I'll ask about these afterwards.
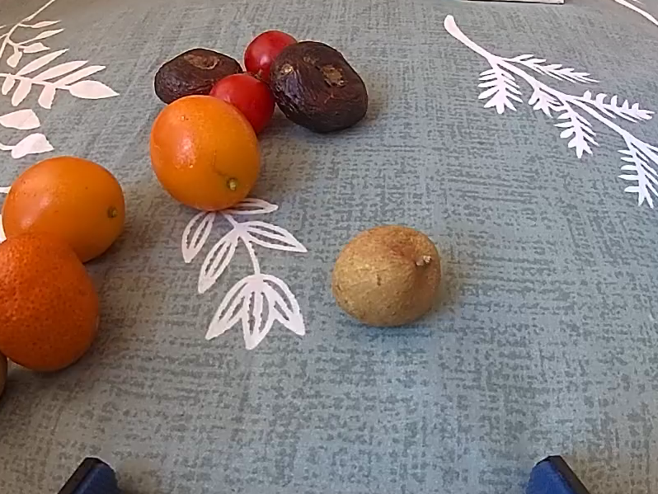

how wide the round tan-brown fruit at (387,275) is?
It measures about 0.028 m.
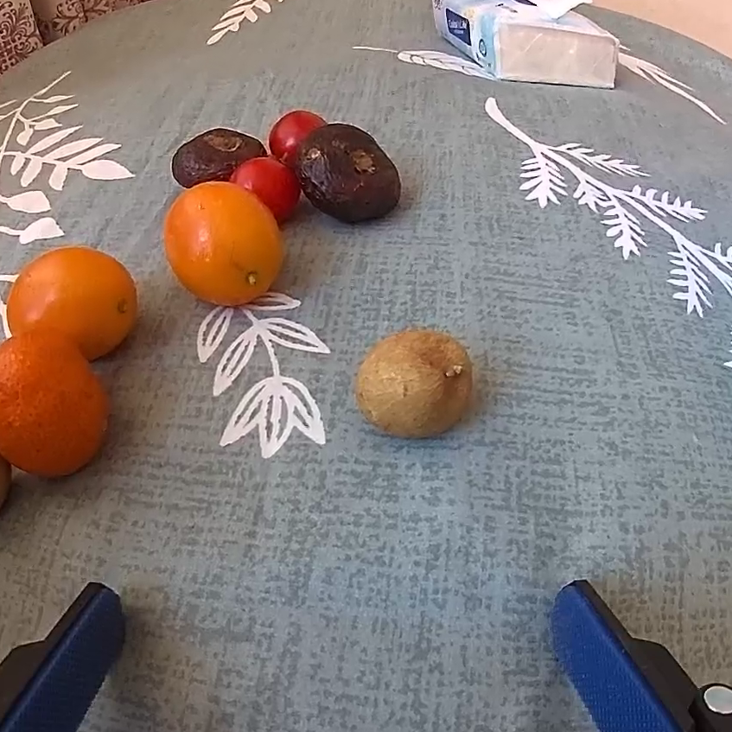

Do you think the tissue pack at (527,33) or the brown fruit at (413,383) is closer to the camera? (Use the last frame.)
The brown fruit is the nearer one.
